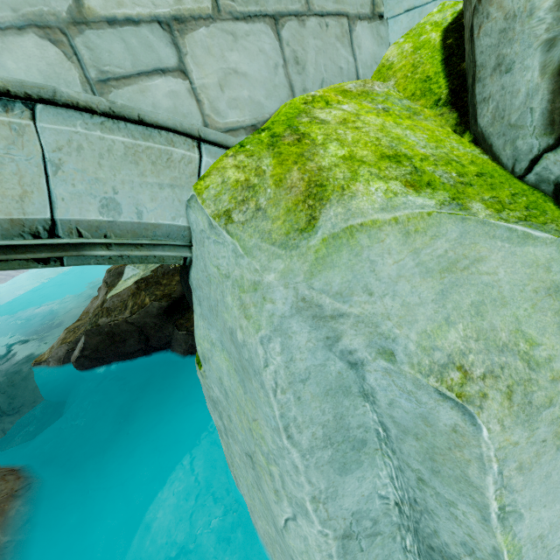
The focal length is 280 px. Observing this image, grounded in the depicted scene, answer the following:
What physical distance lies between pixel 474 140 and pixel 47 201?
250cm

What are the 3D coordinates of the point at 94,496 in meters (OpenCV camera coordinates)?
(-3.12, 3.65, 4.72)

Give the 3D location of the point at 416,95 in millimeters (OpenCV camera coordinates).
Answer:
(1100, -1489, 2264)

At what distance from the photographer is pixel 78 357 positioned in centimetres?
760

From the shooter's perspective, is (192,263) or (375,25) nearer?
(192,263)

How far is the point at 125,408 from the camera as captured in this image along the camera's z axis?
6.55 m

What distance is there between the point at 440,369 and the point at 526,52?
1.51 metres

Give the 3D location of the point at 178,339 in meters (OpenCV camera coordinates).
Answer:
(-2.51, 1.49, 6.96)

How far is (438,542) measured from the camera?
5.06ft

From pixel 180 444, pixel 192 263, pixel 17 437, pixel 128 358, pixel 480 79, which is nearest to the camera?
pixel 480 79

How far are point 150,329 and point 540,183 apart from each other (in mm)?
7623

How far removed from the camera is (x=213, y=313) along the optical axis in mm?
2057

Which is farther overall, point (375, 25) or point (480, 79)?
point (375, 25)

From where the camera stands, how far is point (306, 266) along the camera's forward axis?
1.33 m

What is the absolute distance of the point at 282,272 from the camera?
135 centimetres

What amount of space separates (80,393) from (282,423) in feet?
28.9

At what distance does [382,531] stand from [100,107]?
3.08m

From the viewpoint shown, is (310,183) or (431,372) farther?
(310,183)

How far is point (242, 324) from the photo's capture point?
4.84ft

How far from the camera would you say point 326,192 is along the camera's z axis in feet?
4.66

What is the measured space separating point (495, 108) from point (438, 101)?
73 cm

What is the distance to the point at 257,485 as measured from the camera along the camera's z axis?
2469mm

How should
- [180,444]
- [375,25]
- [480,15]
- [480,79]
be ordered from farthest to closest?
1. [180,444]
2. [375,25]
3. [480,79]
4. [480,15]
